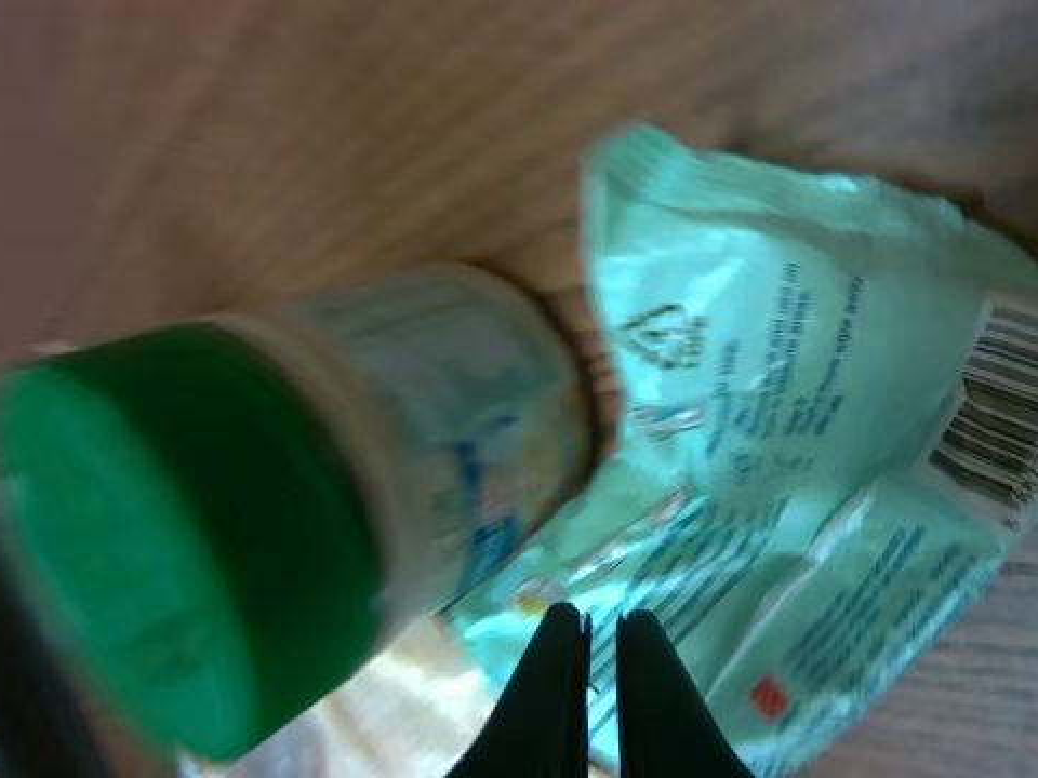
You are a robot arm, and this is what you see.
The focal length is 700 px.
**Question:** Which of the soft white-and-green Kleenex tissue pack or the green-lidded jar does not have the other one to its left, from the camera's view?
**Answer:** the green-lidded jar

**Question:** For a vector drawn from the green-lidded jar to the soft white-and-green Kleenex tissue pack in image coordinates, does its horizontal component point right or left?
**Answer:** right

